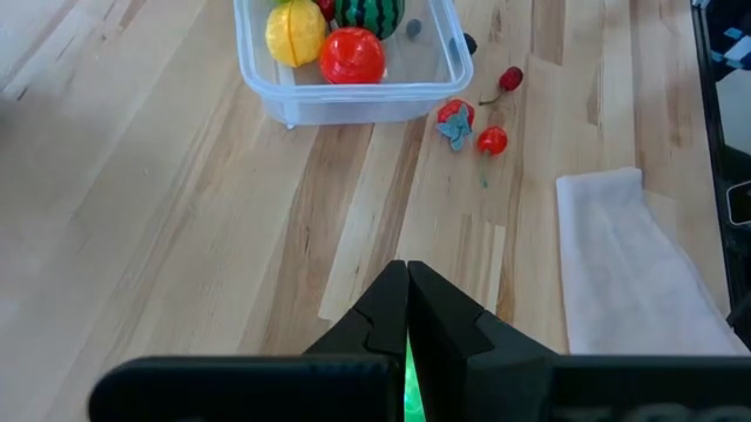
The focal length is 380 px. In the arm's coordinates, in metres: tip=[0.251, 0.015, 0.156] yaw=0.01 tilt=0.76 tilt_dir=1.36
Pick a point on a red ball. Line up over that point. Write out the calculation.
Red ball: pixel (353, 56)
Going straight down, the gripper lands at: (343, 332)
Gap right in the picture ≈ -0.005 m (as if seen from straight overhead; perspective puts the point's pixel right of the landing spot)
Gap up in the picture ≈ 0.207 m
Picture right, in the arm's axes = (cos(yaw), sin(yaw)) = (cos(0.01), sin(0.01)) = (1.000, 0.010)
Picture up, in the arm's axes = (-sin(yaw), cos(yaw)) = (-0.010, 1.000)
Move = gap right · picture right + gap up · picture up = -0.005 · (1.000, 0.010) + 0.207 · (-0.010, 1.000) = (-0.007, 0.207) m
Target = tip + move = (0.251, 0.015) + (-0.007, 0.207) = (0.244, 0.222) m
Length of the move = √((-0.007)² + 0.207²) = 0.207 m
Already lined up (within 0.02 m)? 0.207 ≥ 0.02, so no
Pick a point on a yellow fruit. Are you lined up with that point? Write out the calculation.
Yellow fruit: pixel (296, 25)
Going straight down, the gripper lands at: (343, 332)
Gap right in the picture ≈ -0.053 m
Gap up in the picture ≈ 0.233 m
Picture right, in the arm's axes = (cos(yaw), sin(yaw)) = (cos(0.01), sin(0.01)) = (1.000, 0.010)
Picture up, in the arm's axes = (-sin(yaw), cos(yaw)) = (-0.010, 1.000)
Move = gap right · picture right + gap up · picture up = -0.053 · (1.000, 0.010) + 0.233 · (-0.010, 1.000) = (-0.055, 0.232) m
Target = tip + move = (0.251, 0.015) + (-0.055, 0.232) = (0.196, 0.247) m
Length of the move = √((-0.055)² + 0.232²) = 0.238 m
Lined up (within 0.02 m)? 0.238 ≥ 0.02, so no
